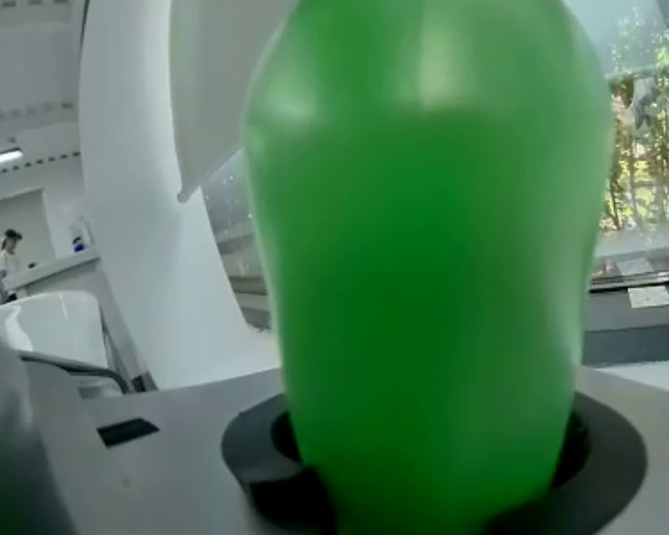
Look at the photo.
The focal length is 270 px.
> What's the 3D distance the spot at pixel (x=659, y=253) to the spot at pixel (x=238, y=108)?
19.8 inches
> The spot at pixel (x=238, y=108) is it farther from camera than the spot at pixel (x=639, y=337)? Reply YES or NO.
YES
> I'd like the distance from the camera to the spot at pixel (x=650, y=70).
4.0 inches
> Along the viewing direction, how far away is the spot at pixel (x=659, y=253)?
6.5 inches
